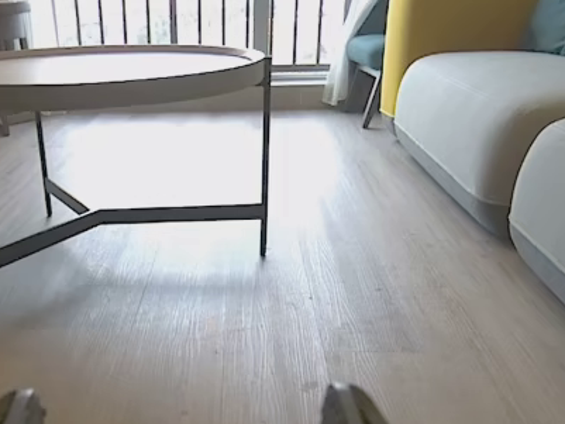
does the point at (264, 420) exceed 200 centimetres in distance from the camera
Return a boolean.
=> False
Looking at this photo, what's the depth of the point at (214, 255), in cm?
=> 162
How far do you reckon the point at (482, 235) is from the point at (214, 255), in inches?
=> 25
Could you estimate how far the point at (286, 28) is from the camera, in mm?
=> 3526
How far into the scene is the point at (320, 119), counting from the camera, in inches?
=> 121
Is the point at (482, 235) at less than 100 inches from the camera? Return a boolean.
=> True
